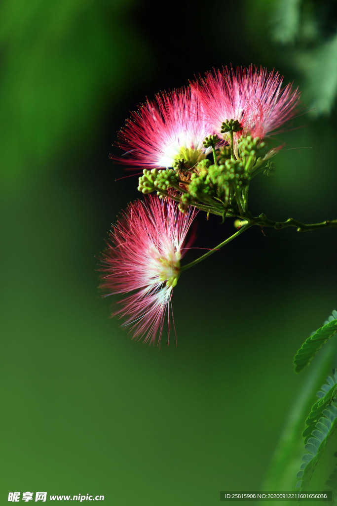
physical length of the thin green stem at (216, 248) - 0.027 meters
the cluster of green buds at (212, 173) long side - 0.046 meters
estimated depth of the thin green stem at (216, 248) - 0.203 meters
